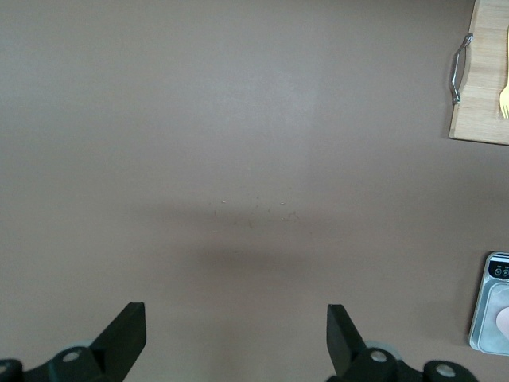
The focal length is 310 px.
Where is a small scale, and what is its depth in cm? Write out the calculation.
Position in the image: (490, 322)
Edges: (489, 256), (489, 353)
Size in pixels = 353 - 256 = 97 px
Real size ≈ 18.8 cm
Distance = focal length * real size / size in pixels = 310 * 18.8 / 97 = 60.1 cm
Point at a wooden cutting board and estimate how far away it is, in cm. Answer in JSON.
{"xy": [478, 119], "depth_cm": 55.2}
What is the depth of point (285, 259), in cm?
60.0
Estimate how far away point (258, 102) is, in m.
0.556
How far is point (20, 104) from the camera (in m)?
0.559
